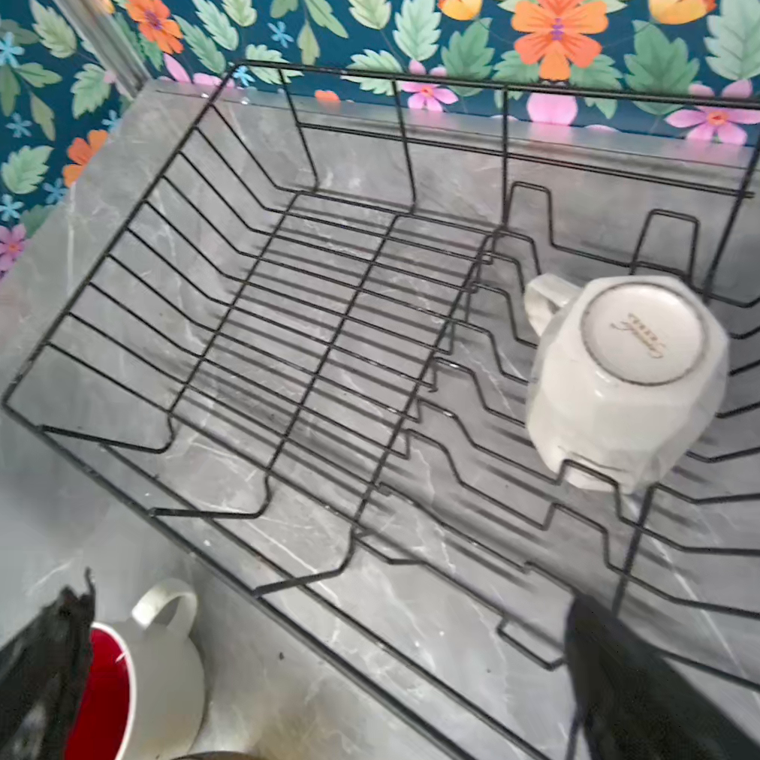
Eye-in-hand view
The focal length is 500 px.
(1) Is the white ceramic mug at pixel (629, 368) over to the right of my hand?
Solution: yes
(2) The white ceramic mug: which way does the dish rack at pixel (279, 364) have to move to get there, right or left?
Solution: right
(3) Is the dish rack at pixel (279, 364) supposed to come closer to the camera or go farther from the camera to get to the white ceramic mug?
Solution: closer
